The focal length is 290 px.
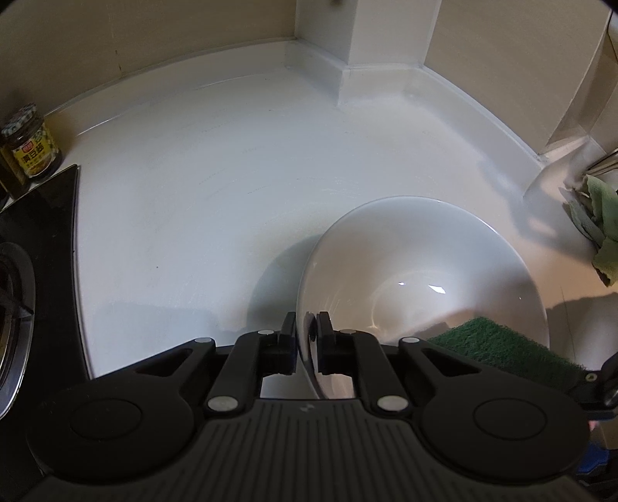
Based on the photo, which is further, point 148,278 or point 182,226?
point 182,226

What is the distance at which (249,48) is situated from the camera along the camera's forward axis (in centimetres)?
35.2

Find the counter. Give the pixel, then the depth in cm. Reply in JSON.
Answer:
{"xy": [193, 193], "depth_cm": 25.2}

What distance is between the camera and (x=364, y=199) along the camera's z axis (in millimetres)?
266

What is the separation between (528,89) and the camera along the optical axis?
0.779 feet

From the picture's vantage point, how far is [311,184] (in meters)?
0.271

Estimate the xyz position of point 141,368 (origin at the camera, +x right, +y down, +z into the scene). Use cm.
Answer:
(-4.9, 3.4, 6.9)

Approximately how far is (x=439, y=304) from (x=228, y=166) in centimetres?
22.9

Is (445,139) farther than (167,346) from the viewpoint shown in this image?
Yes

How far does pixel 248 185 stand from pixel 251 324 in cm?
13.3

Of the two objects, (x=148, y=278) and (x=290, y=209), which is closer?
(x=148, y=278)

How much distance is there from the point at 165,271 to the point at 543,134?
1.405ft

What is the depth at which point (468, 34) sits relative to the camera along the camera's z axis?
266mm

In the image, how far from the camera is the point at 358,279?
18.3 centimetres

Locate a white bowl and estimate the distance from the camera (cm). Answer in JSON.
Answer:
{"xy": [421, 270], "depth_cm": 19.6}

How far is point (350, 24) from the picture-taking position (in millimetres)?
274

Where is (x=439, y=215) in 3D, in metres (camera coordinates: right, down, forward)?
(0.084, -0.024, 0.179)

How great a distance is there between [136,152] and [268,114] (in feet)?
0.549

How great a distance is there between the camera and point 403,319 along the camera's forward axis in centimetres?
19.0

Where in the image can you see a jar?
(33,145)
